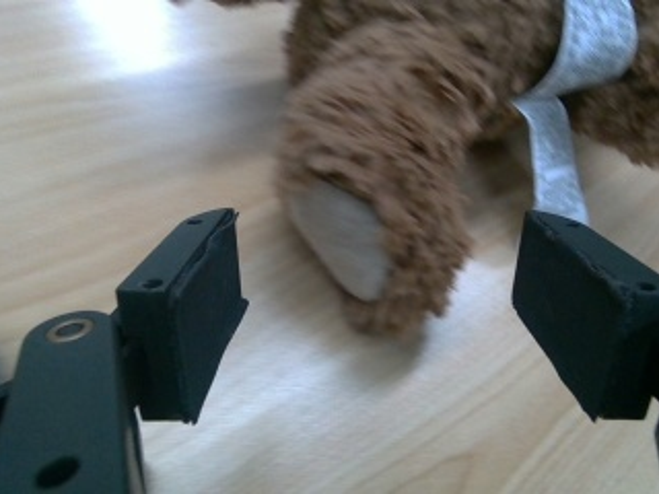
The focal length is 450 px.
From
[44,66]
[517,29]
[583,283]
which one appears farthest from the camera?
[44,66]

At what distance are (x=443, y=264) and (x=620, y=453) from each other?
94 mm

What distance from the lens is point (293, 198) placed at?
14.5 cm

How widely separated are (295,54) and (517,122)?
10.2cm

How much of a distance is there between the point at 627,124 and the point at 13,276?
0.25 metres

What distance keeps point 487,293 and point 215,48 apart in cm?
21.0

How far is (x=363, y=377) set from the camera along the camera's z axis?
0.519 feet

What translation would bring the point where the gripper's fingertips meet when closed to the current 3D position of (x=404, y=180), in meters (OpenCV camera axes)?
(0.013, -0.015, 0.025)

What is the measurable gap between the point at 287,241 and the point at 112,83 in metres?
0.14

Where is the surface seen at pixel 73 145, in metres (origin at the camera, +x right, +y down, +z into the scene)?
(-0.118, -0.047, 0.211)

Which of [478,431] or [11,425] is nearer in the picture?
[11,425]

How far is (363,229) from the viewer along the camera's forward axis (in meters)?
0.14

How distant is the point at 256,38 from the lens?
0.918 feet

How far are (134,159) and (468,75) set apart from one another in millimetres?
150

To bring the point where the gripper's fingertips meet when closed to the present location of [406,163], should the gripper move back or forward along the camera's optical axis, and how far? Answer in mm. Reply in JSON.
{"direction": "forward", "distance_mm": 25}

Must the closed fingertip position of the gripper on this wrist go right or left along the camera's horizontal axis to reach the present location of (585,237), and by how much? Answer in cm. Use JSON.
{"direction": "right", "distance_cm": 4.2}

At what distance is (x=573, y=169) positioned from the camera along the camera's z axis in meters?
0.19

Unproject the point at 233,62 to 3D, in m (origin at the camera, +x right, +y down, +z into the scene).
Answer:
(-0.055, -0.107, 0.262)

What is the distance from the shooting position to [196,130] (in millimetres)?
225

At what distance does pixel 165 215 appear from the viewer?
19.3 centimetres

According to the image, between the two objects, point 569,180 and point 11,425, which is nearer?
point 11,425

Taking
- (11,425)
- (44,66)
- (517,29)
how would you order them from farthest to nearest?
1. (44,66)
2. (517,29)
3. (11,425)

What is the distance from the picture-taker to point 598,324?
74 mm

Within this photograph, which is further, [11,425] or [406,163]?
[406,163]

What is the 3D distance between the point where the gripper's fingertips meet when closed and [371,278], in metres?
0.04

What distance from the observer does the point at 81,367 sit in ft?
0.21

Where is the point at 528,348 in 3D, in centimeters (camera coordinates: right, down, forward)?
(7.8, 4.0, 17.1)
